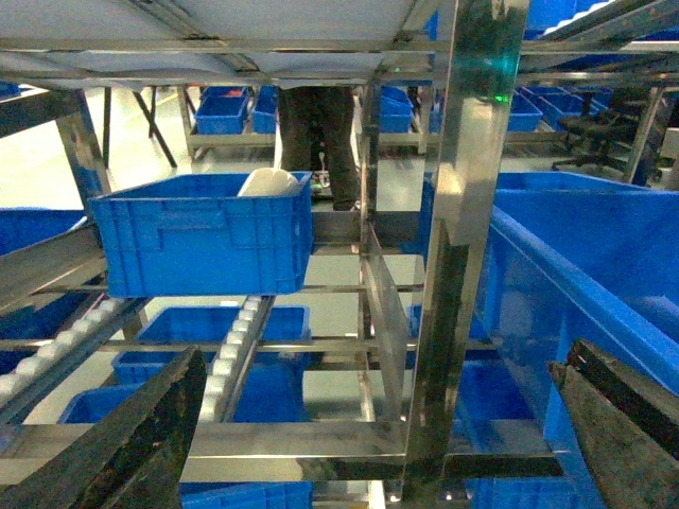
Input: Along the gripper's pointing direction, how far is the fingertip plane from the metal post near (x=486, y=25)?
Output: ~0.176m.
Input: Could you tell me the side and height adjustment to line the gripper up with the metal post near (x=486, y=25)?
Output: Right: 0.062m; up: 0.064m.
